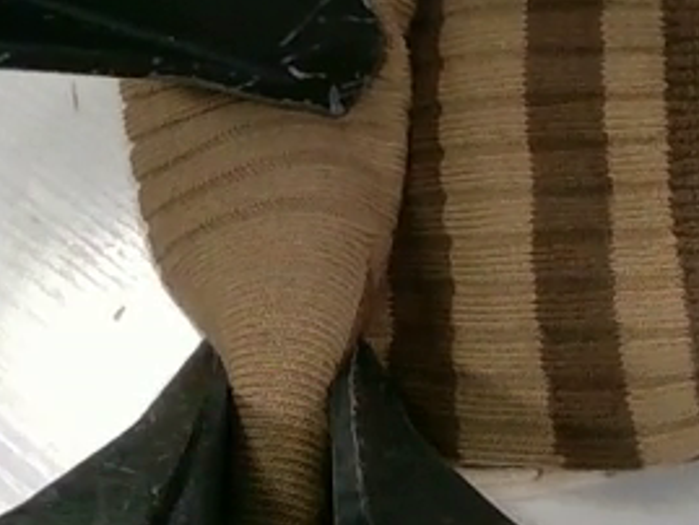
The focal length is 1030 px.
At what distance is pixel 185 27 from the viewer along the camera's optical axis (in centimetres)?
12.2

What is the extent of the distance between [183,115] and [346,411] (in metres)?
0.049

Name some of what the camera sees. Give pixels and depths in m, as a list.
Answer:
- socks (695, 167): 0.136 m

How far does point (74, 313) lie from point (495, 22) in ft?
0.284

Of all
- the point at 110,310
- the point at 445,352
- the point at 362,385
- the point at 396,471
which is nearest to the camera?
the point at 396,471

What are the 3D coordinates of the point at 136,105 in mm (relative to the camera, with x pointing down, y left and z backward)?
(-22, 29, -140)

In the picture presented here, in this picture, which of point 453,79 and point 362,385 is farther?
point 453,79

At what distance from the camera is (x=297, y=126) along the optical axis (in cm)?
14.1

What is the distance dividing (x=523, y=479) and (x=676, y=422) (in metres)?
0.029

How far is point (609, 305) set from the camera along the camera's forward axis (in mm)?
137

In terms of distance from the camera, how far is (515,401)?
5.60 inches

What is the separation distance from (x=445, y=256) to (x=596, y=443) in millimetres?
33

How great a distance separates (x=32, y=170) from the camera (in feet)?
0.590

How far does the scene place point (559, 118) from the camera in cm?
14.0

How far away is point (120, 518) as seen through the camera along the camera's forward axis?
84 mm

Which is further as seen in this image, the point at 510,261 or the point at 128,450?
the point at 510,261

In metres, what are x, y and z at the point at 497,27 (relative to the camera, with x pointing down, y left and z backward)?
(-0.033, -0.021, -0.144)

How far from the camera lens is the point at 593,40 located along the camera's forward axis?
13.9cm
